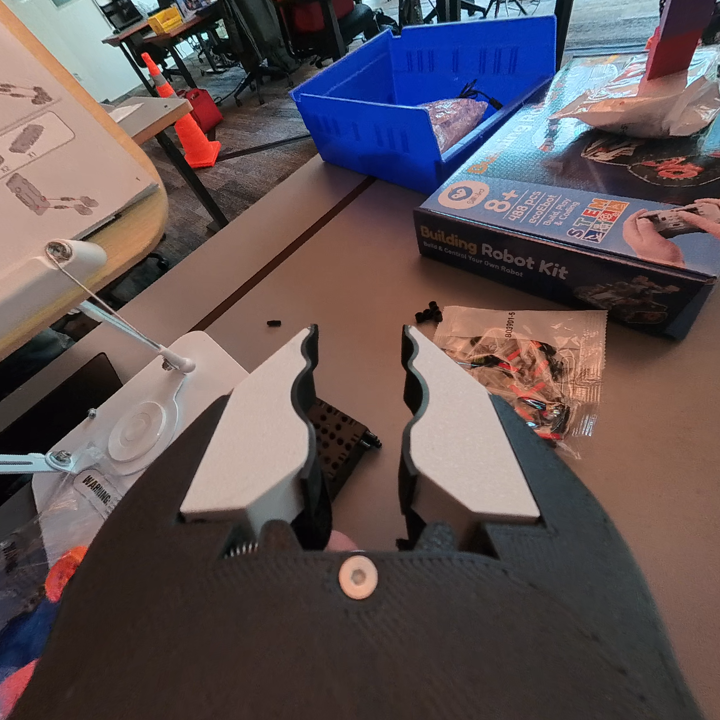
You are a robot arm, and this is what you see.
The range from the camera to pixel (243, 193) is 225.4 centimeters.
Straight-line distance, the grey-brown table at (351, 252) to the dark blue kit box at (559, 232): 22.5 centimeters.
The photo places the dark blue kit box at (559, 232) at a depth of 23.9 centimeters.
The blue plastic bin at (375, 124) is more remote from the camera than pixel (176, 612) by 33.6 centimeters.
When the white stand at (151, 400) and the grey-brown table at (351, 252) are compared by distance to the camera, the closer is the white stand.
